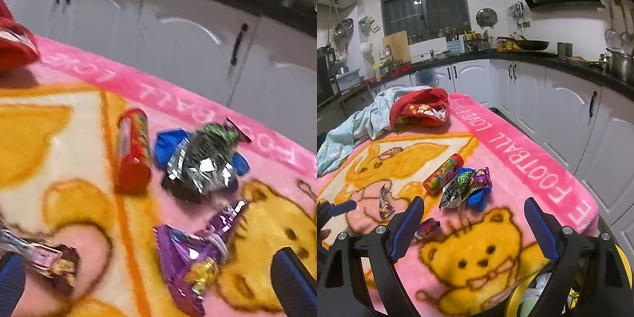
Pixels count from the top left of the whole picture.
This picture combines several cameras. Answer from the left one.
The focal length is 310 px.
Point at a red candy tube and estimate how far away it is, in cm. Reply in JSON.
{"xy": [132, 149], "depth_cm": 24.3}
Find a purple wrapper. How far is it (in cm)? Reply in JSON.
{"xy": [195, 266], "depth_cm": 17.9}
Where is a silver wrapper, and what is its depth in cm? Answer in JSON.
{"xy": [202, 159], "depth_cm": 24.6}
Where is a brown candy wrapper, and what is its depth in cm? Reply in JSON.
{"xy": [29, 250], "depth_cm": 16.9}
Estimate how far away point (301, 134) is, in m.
0.80
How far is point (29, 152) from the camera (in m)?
0.26
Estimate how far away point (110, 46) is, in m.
1.07
